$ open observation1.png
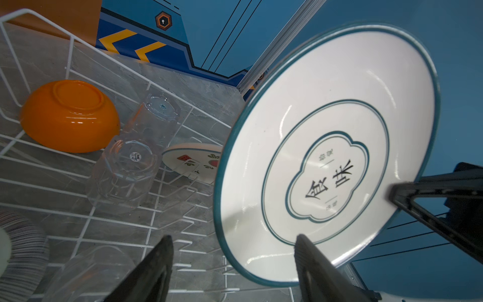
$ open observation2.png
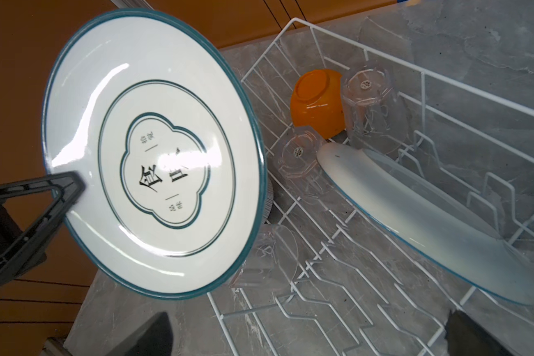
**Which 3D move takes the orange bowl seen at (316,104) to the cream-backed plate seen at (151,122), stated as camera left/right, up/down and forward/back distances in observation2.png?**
11.3 cm left, 5.8 cm down, 21.9 cm back

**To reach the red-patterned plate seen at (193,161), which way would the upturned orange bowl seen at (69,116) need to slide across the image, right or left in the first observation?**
right

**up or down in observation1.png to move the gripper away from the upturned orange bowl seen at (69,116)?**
down

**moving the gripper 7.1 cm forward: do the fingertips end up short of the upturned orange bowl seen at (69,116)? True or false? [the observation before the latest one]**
true

